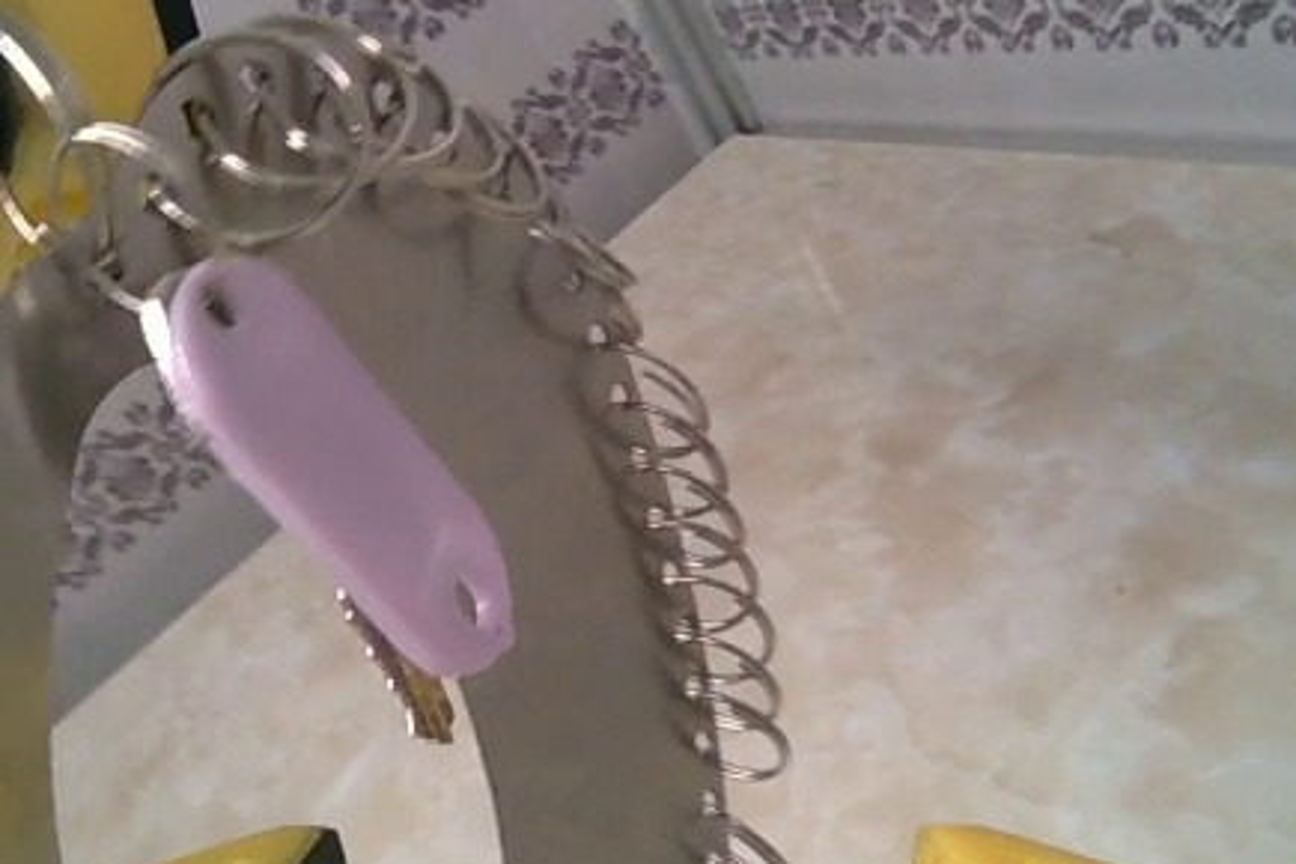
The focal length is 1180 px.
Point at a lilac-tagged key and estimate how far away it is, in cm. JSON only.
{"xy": [305, 430], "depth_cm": 10.8}
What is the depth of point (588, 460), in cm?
14.2
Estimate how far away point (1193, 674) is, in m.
0.356
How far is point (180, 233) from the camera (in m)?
0.113
